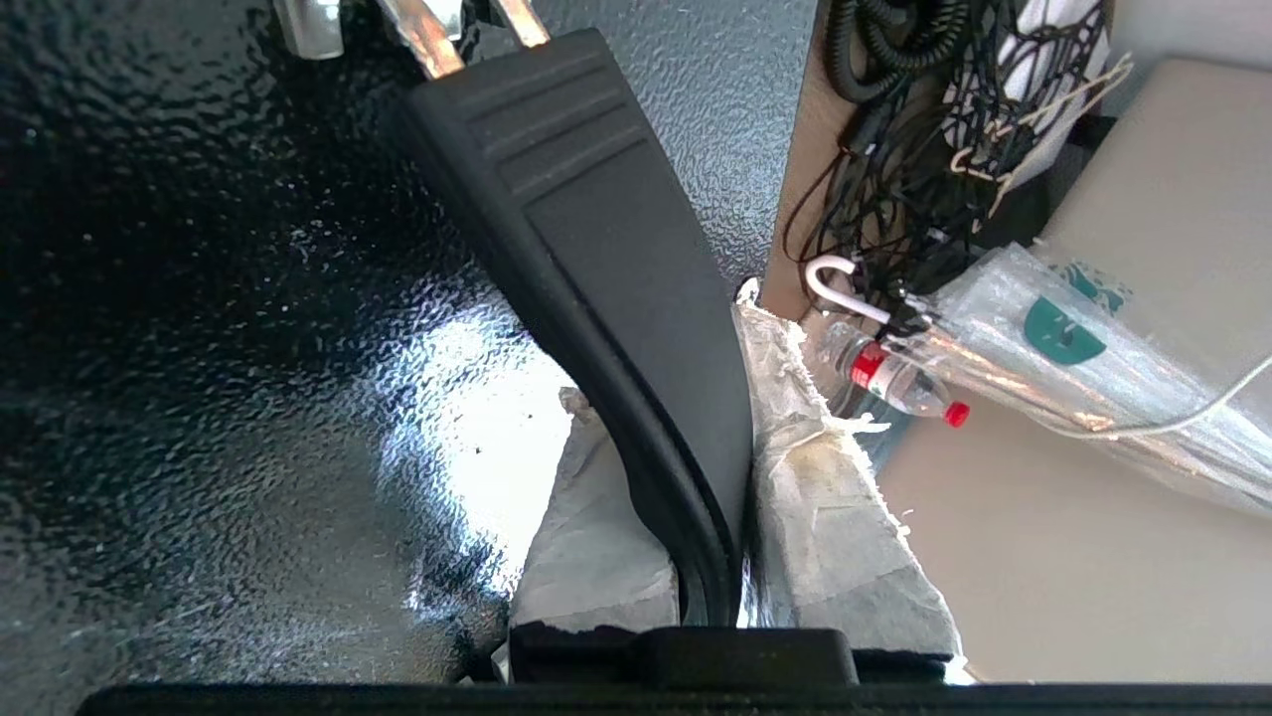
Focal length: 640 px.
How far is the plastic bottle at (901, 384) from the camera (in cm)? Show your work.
Real size: about 20.9 cm
Edge pixels: (824, 336), (963, 423)
Size in the image = sqrt((963 - 824)^2 + (423 - 336)^2) = 164 px
Depth = focal length * real size / size in the image = 640 * 20.9 / 164 = 81.6 cm
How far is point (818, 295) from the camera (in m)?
0.82
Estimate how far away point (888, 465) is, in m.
0.93
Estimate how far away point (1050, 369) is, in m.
0.69
